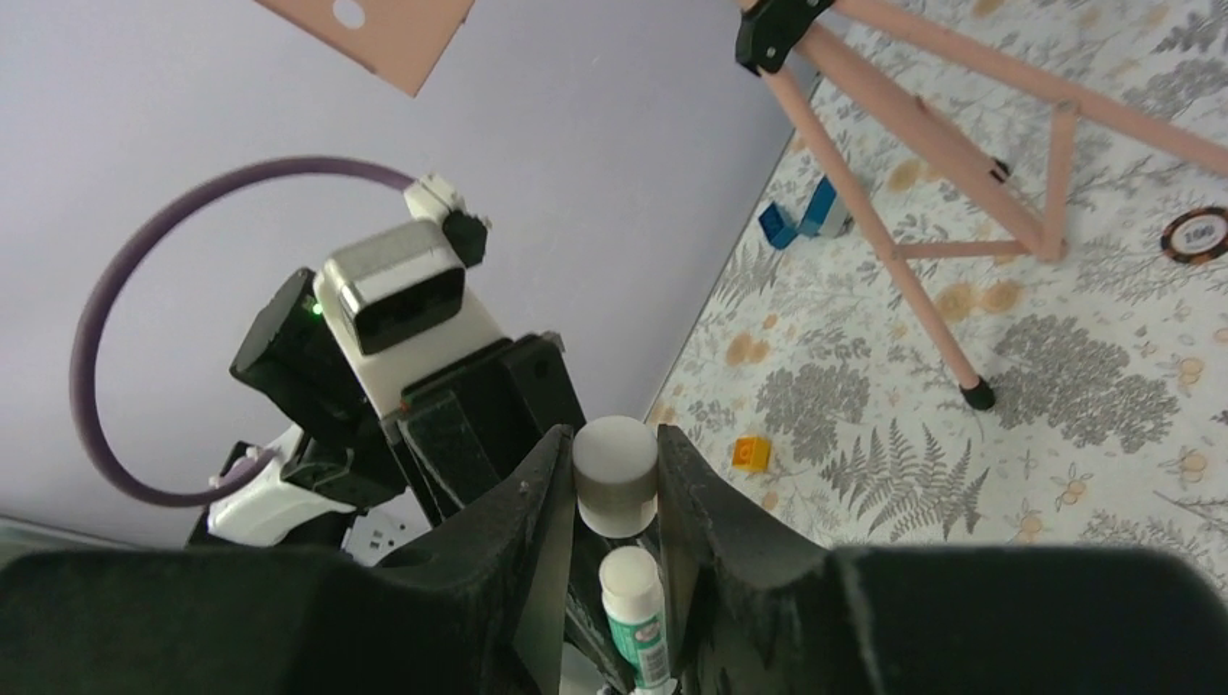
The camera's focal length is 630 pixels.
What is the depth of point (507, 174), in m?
0.827
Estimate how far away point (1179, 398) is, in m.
0.369
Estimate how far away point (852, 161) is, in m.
0.730
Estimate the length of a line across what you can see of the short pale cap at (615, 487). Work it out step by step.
Physical span ≈ 2.8 cm
Opposite edges: (615, 416), (615, 537)
Apparent span = 537 − 416 = 121 px
